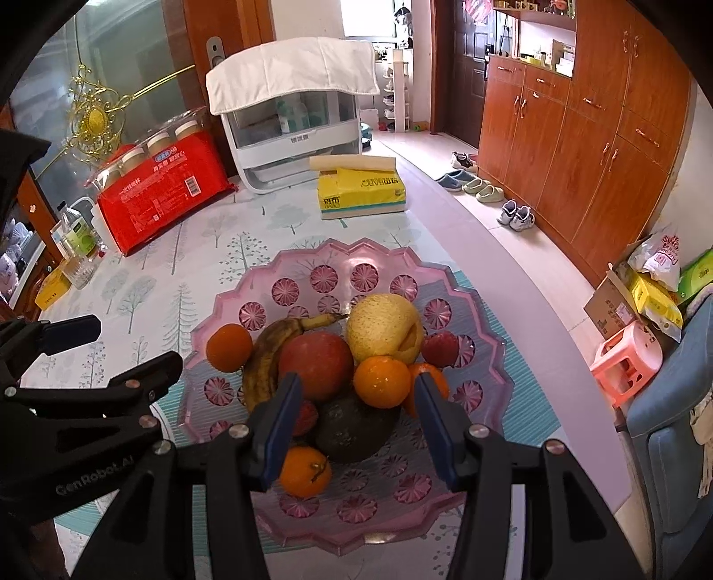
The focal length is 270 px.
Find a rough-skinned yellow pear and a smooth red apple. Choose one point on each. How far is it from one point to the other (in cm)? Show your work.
Rough-skinned yellow pear: at (386, 328), depth ≈ 20.4 cm
Smooth red apple: at (317, 364), depth ≈ 20.7 cm
Difference across the image ≈ 6.0 cm
Depth difference = 20.7 - 20.4 = 0.3 cm
Distance = sqrt(difference across the image^2 + depth difference^2) = sqrt(6.0^2 + 0.3^2) = 6.0 cm
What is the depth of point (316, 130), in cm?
41.1
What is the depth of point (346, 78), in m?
0.341
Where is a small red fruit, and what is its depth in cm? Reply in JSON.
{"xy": [439, 348], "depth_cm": 21.1}
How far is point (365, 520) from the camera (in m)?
0.143
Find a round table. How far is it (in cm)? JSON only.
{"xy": [446, 210], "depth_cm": 41.7}
